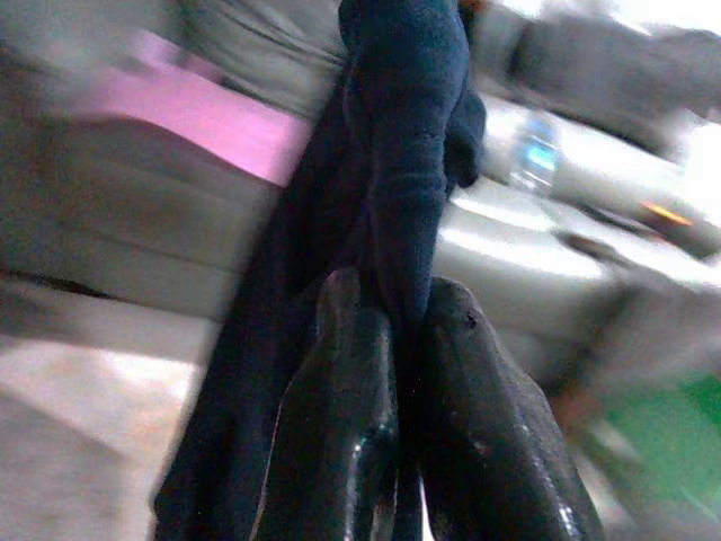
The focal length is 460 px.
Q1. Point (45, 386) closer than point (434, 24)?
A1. no

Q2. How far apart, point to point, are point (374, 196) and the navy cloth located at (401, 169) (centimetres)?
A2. Close to 0.7 centimetres.

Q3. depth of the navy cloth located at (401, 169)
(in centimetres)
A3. Depth: 7.9 centimetres.

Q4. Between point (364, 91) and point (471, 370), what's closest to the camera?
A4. I'd say point (471, 370).

